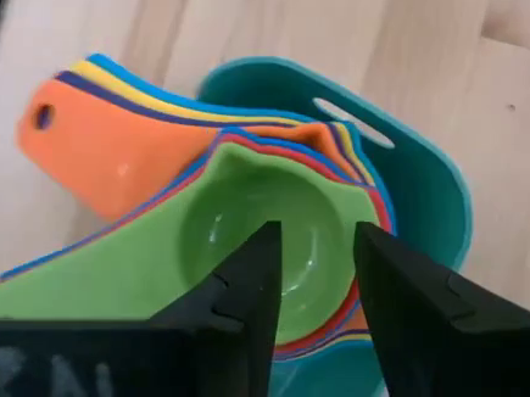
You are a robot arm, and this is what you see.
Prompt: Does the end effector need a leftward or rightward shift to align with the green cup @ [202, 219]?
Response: Left for the green cup @ [202, 219].

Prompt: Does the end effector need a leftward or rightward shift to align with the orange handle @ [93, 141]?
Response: Left for the orange handle @ [93, 141].

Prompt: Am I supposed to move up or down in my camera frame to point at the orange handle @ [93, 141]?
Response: Head up to aim at the orange handle @ [93, 141].

